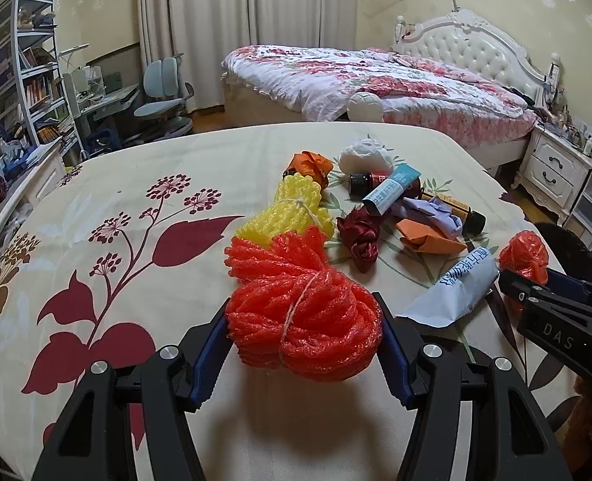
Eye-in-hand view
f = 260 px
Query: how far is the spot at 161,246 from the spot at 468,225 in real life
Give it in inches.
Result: About 10.9 in.
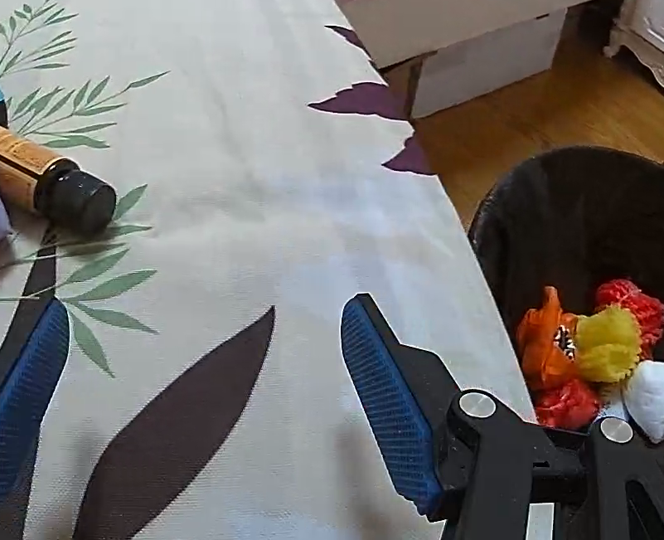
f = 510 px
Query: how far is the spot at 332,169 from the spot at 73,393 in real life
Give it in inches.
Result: About 4.9 in.
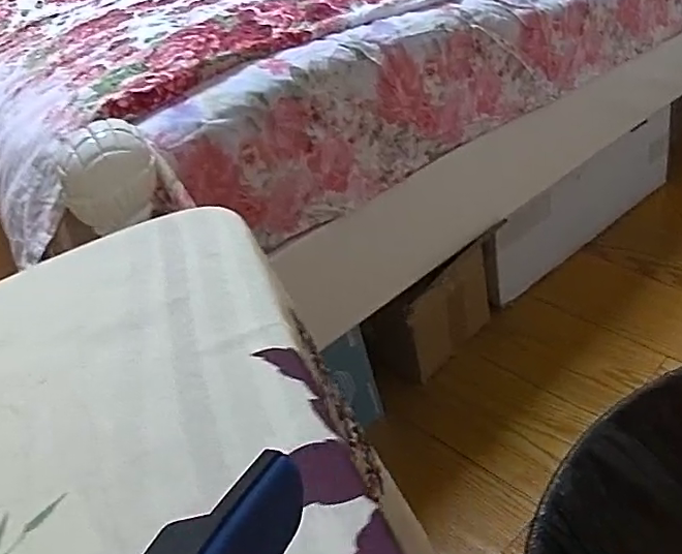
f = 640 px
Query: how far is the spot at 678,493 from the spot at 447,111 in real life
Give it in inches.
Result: About 25.4 in.
